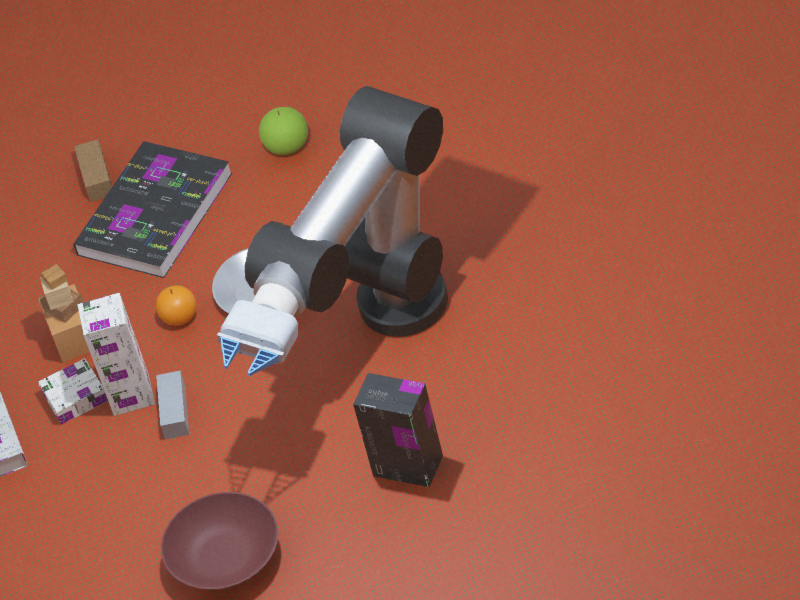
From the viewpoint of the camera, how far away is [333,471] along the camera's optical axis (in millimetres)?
4429

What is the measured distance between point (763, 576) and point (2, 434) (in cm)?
120.6

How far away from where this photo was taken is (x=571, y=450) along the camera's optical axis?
438.1 cm

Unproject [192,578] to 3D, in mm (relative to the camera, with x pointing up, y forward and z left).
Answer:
(-411, 4321, 306)

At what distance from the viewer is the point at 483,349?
4539 mm

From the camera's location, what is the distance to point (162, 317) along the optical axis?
183.04 inches

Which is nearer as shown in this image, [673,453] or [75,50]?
[673,453]

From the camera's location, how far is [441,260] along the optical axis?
4.561 meters

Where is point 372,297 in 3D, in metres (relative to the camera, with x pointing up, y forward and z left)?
(0.004, 4.601, 0.043)

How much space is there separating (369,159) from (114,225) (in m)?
0.614

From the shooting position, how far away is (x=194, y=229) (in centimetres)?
481.0

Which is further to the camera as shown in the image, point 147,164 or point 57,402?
point 147,164

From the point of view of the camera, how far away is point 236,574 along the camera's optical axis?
170.27 inches

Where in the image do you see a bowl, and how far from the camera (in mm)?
(219, 540), 4372 mm

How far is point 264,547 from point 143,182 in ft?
2.623

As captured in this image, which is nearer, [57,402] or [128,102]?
[57,402]

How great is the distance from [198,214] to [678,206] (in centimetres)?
78.8

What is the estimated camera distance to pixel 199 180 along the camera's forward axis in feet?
15.888
